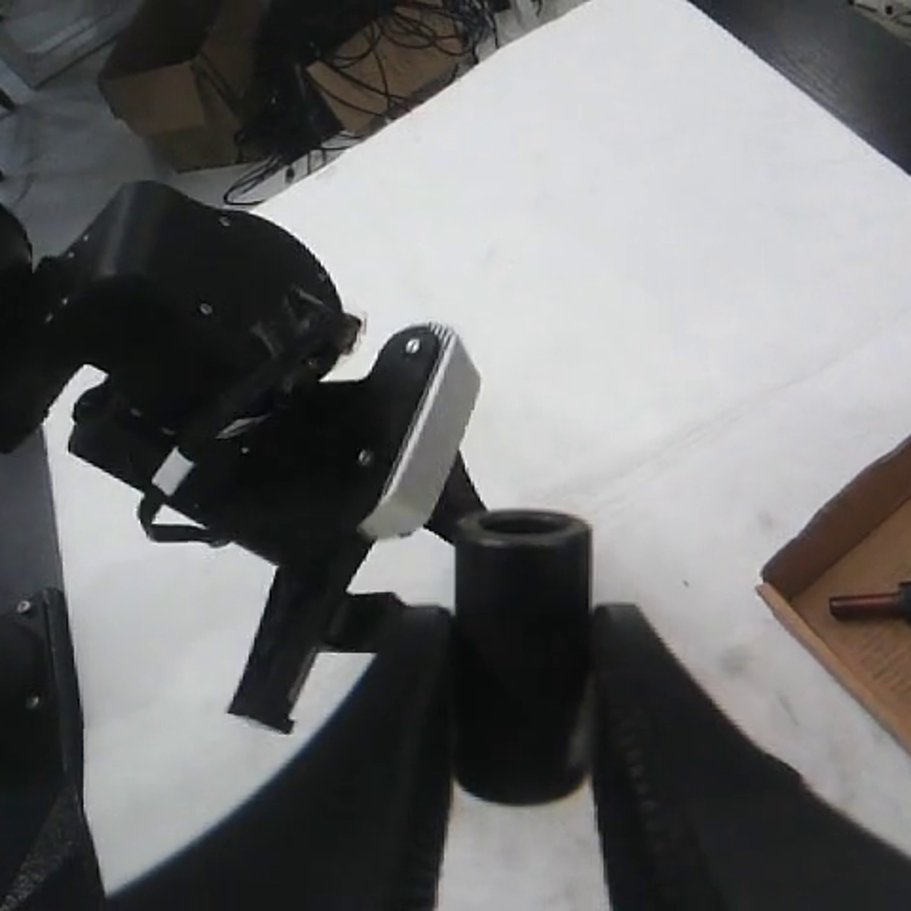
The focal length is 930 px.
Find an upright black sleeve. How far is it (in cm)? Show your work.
Location: (522, 589)
Edge pixels: (521, 509), (521, 803)
Span in the image = 803 - 509 = 294 px
True span ≈ 3.5 cm
Depth = focal length · true span / span in the image = 930 · 3.5 / 294 = 11.1 cm
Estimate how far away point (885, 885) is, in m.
0.062
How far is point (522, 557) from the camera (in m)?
0.107
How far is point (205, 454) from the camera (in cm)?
29.3
